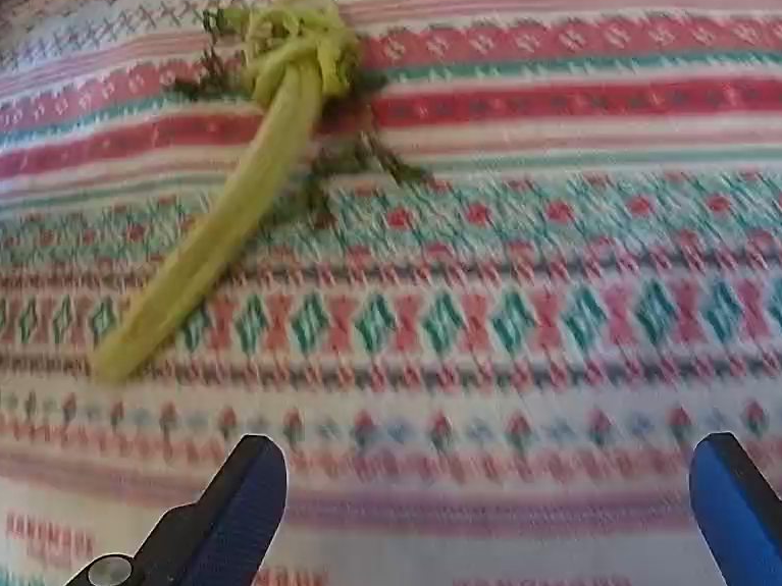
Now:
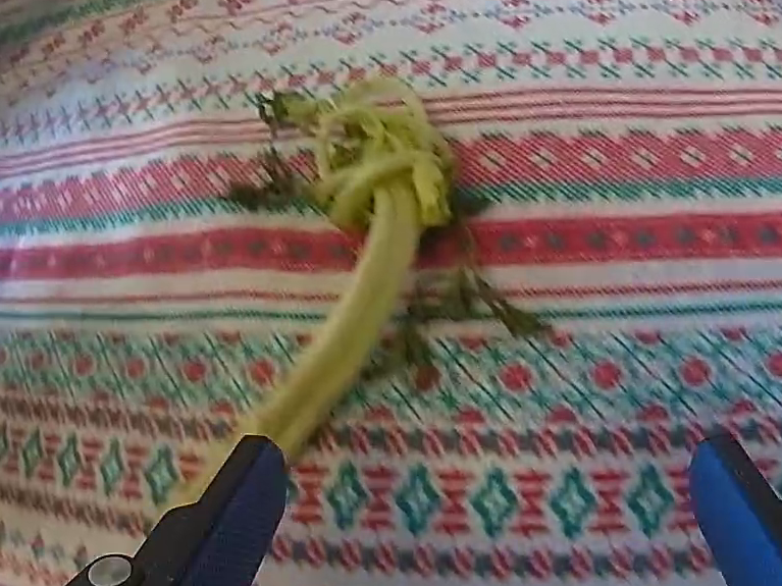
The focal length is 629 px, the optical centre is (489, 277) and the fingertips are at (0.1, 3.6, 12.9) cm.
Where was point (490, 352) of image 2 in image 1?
[379, 199]
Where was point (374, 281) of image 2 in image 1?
[276, 143]
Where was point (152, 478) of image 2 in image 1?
[95, 324]
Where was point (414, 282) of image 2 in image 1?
[318, 146]
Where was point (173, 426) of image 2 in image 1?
[115, 279]
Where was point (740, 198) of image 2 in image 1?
[614, 72]
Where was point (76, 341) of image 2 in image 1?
[42, 222]
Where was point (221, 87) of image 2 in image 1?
[175, 8]
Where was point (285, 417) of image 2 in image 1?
[199, 258]
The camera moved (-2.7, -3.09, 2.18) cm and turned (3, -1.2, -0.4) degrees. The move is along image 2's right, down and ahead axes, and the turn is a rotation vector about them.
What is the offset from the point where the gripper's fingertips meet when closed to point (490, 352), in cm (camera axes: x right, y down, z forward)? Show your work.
In image 1: (379, 199)
Lens distortion: small
With the camera's turn undone = (379, 199) rotated by (-3, 1.2, 0.4) degrees = (393, 232)
Shift in y = 232 - 352 = -120 px
Pixels from centre = 232 - 277 = -45 px
Depth = (focal length × move down - pixels from centre × move ahead) / shift = (629 × (-3.09) - (-45) × 2.18) / (-120) = (-1943.61 - (-98.1)) / (-120) = -1845.51 / (-120) = 15.4 cm
Right of the camera = (x - centre x) × depth / focal length = (490 - 489) × 15.4 / 629 = 0.0 cm
Down from the camera = (y - centre y) × depth / focal length = (352 - 277) × 15.4 / 629 = 1.8 cm
Offset = (right, down, depth) - fingertips = (0.0, 1.8, 15.4) - (0.1, 3.6, 12.9) = (-0.1, -1.8, 2.5) cm
Is that point where the fingertips would close? no
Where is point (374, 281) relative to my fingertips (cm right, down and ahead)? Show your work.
In image 1: (276, 143)
Lens distortion: too large to triangulate
Estimated depth ≈ 14.3 cm
Right of the camera = (x - centre x) × depth / focal length = (374 - 489) × 14.3 / 629 = -2.6 cm
Down from the camera = (y - centre y) × depth / focal length = (281 - 277) × 14.3 / 629 = 0.1 cm
Offset = (right, down, depth) - fingertips = (-2.6, 0.1, 14.3) - (0.1, 3.6, 12.9) = (-2.7, -3.5, 1.4) cm
Is that point where the fingertips would close? no
